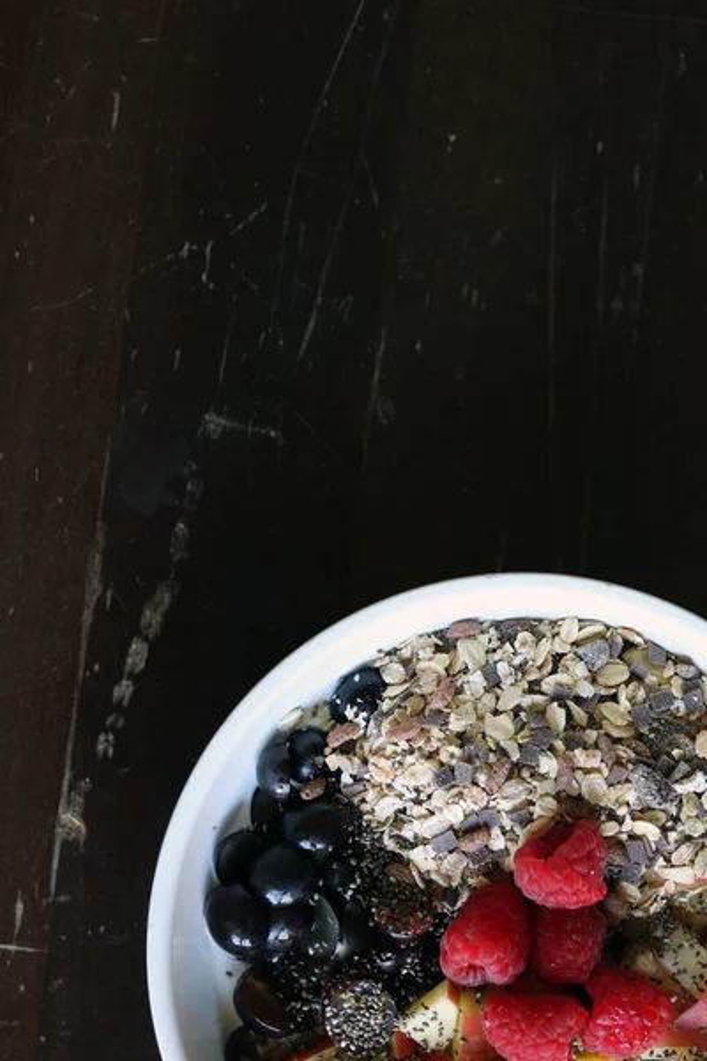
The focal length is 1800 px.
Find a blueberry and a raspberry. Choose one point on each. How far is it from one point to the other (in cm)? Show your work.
Blueberry: at (235, 922), depth: about 37.0 cm
Raspberry: at (488, 938), depth: about 35.9 cm
Difference across the image: about 5.1 cm
Depth difference = 37.0 - 35.9 = 1.1 cm
Total distance = sqrt(difference across the image^2 + depth difference^2) = sqrt(5.1^2 + 1.1^2) = 5.2 cm
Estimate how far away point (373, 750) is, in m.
0.380
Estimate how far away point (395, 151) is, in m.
0.450
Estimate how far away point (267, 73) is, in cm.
45.5
